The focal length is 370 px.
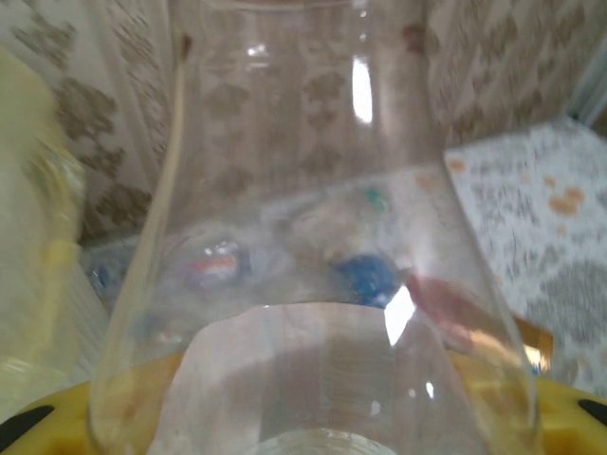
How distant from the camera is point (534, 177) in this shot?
1.895 feet

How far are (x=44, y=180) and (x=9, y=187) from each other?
0.04m

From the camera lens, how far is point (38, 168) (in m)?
0.18

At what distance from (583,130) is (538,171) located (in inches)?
7.24

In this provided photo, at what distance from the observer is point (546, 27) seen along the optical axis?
0.56 meters

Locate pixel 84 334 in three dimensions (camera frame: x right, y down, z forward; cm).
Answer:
(-16.4, 7.8, 27.1)

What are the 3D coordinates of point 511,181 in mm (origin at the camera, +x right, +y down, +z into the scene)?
(319, -73, 571)

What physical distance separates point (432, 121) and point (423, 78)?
0.08m

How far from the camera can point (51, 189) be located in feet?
0.68

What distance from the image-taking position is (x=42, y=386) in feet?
0.65

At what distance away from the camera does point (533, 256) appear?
47.2cm

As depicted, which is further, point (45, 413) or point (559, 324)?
point (559, 324)

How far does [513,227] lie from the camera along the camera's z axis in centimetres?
50.5

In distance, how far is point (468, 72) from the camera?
0.56 meters

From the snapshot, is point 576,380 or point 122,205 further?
point 122,205

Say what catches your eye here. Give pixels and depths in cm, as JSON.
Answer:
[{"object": "bin", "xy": [28, 246], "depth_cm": 18.4}]

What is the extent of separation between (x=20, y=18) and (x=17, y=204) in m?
0.25
